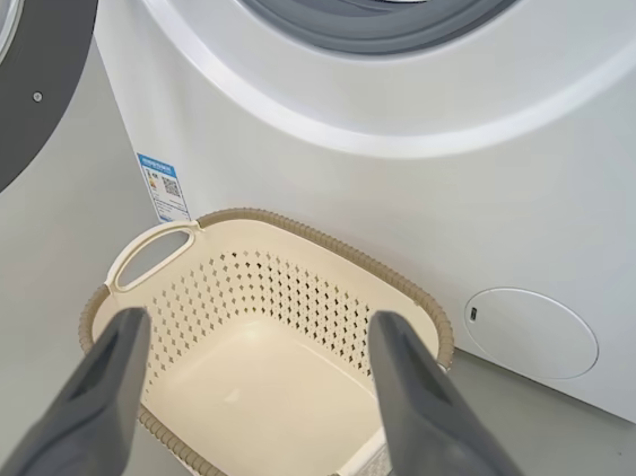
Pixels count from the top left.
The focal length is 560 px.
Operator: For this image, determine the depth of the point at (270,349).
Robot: It's 57.4 cm away.
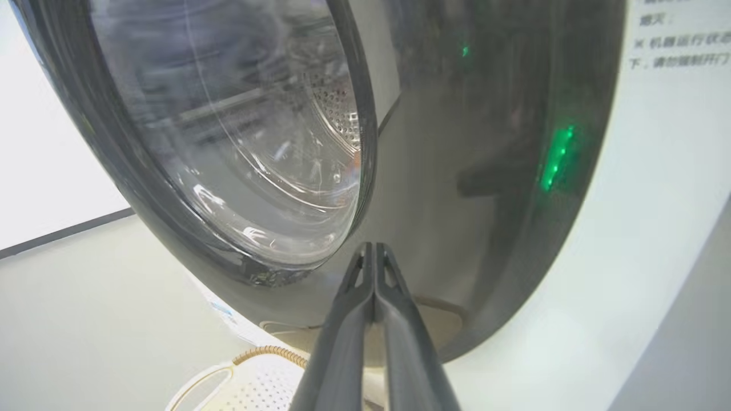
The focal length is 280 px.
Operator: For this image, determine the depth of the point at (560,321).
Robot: It's 13.2 cm away.
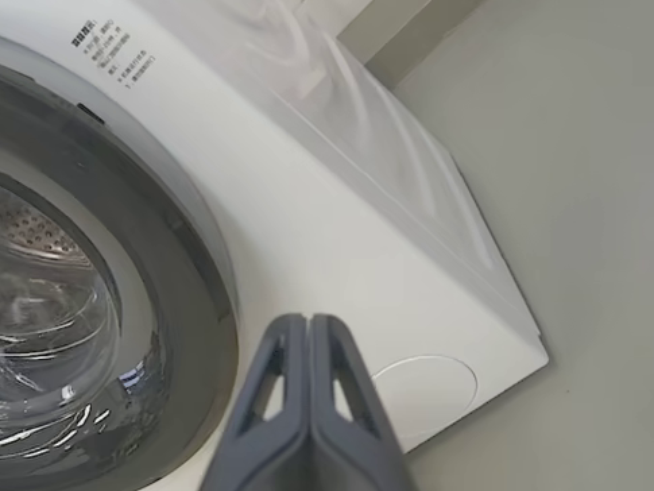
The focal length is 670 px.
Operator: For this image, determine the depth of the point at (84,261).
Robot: It's 49.3 cm away.
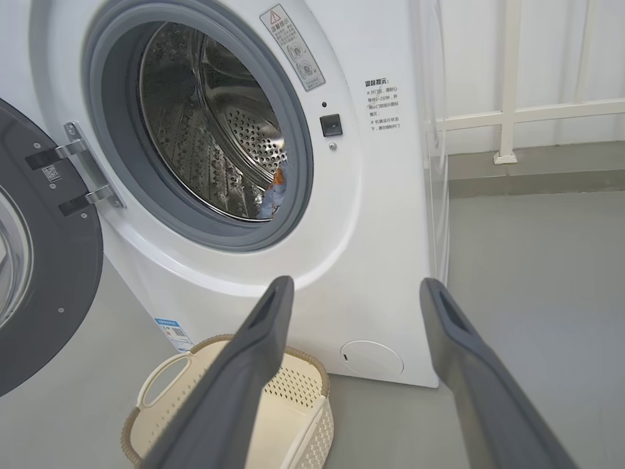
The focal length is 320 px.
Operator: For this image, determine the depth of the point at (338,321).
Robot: It's 47.7 cm away.
